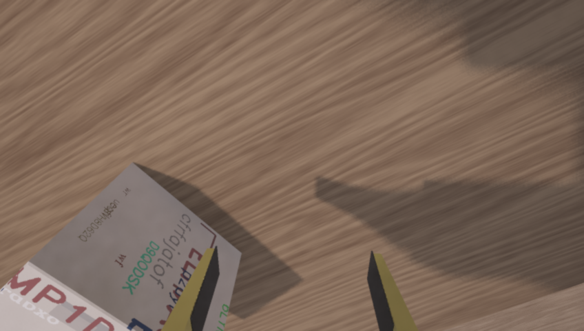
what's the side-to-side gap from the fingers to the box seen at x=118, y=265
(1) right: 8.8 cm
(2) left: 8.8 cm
(2)

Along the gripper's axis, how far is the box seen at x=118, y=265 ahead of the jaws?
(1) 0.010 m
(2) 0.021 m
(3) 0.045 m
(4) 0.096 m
(2)

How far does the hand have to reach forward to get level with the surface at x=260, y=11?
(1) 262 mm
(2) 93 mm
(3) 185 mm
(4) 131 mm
(2)

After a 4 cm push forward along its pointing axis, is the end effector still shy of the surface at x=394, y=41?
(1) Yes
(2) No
(1)

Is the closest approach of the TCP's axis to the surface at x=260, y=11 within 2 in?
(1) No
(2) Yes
(1)

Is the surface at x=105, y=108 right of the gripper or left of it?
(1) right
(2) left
(2)

